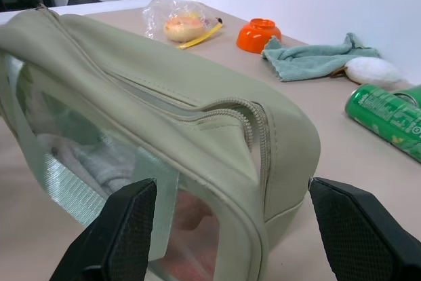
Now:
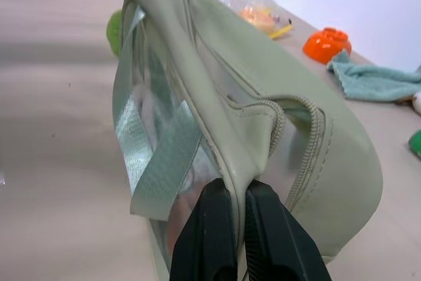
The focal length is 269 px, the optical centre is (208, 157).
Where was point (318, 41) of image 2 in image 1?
[248, 33]
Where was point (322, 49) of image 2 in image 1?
[253, 39]
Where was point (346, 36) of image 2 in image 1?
[273, 23]
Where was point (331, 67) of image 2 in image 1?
[264, 55]
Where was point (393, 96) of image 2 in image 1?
[326, 70]
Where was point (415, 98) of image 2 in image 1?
[346, 68]
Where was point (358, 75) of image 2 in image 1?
[292, 56]
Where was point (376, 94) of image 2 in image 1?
[310, 71]
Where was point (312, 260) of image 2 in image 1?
on the gripper
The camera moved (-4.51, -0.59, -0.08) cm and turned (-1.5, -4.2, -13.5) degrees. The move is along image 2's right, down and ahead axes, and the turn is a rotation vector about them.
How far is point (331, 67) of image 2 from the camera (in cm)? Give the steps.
Same point in image 1: (264, 55)
Lens distortion: small
Corrected for the turn = (264, 55) rotated by (1.5, 4.2, 13.5) degrees = (309, 63)
Shift in x = 309 − 331 = -22 px
Pixels from centre = 309 − 208 = 101 px
Depth = (focal length × move right − pixels from centre × move ahead) / shift = (269 × (-4.51) − 101 × (-0.08)) / (-22) = (-1213.19 − (-8.08)) / (-22) = -1205.11 / (-22) = 54.8 cm
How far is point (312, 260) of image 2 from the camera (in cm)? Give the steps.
Same point in image 1: it moves with the camera, so can't triangulate
Depth ≈ 6.3 cm
